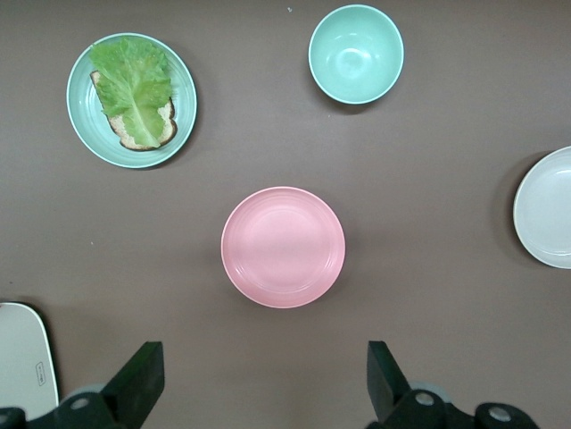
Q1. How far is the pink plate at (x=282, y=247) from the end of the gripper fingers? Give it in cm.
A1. 41.1 cm.

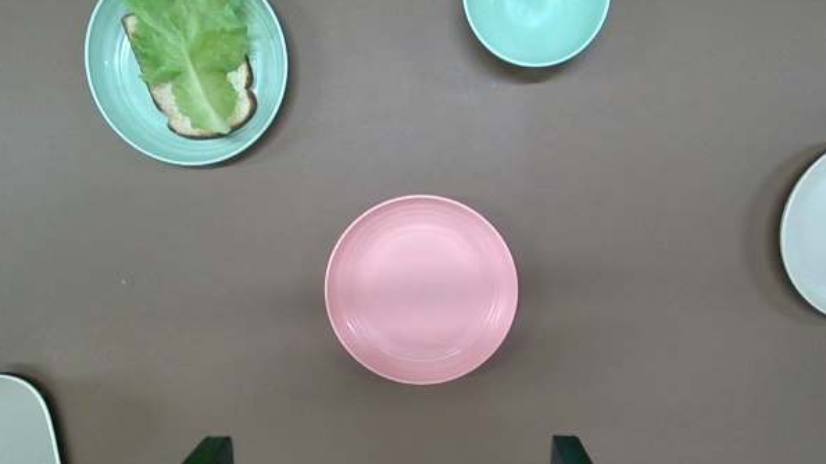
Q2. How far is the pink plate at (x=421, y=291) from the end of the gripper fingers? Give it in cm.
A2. 41.1 cm.

